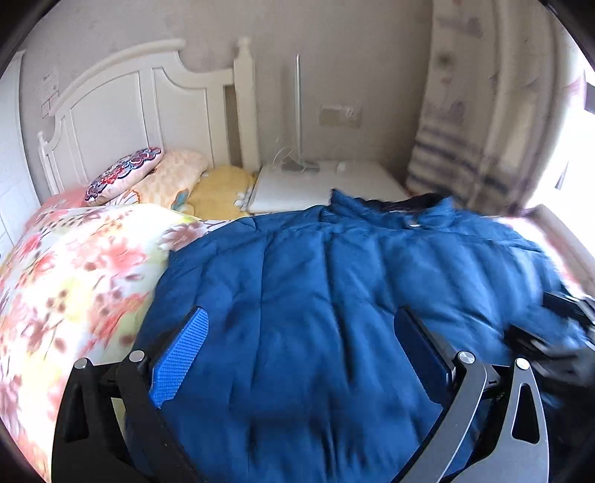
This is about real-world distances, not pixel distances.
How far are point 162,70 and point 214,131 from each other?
1.311ft

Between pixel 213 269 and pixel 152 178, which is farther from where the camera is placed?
pixel 152 178

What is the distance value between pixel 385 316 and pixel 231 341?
0.099 m

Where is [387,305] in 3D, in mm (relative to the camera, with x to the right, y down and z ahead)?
(61, 42, 148)

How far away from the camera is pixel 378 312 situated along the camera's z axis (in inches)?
5.59

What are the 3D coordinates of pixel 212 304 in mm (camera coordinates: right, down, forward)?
(-61, 42, 150)

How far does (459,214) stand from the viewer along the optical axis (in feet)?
0.962

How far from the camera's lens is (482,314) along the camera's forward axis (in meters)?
0.128

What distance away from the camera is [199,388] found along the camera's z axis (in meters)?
0.102

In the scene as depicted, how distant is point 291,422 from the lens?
93mm

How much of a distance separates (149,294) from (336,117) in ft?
3.022

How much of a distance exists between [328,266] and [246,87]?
2.790 feet

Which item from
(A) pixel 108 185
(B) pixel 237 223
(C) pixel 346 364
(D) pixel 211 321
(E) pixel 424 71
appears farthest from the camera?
(E) pixel 424 71

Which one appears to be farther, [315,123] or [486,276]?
[315,123]

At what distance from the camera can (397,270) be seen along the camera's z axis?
170 millimetres

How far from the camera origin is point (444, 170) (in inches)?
24.84

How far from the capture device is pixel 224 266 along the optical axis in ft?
0.597

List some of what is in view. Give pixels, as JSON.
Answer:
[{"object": "floral quilt", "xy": [74, 268]}]
